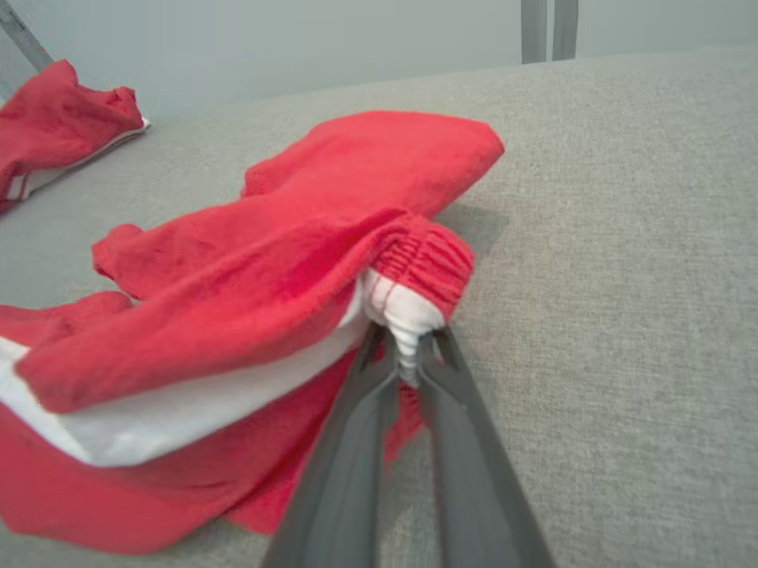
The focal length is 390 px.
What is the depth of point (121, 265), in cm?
16.1
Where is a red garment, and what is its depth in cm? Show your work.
Pixel: (62, 121)
Edges: (3, 106), (48, 182)
Apparent span = √((48 − 3)² + (182 − 106)²) = 88 px
True span ≈ 8.8 cm
Distance = focal length × true span / apparent span = 390 × 8.8 / 88 = 39.0 cm
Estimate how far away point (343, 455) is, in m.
0.061
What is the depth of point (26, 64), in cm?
77.2
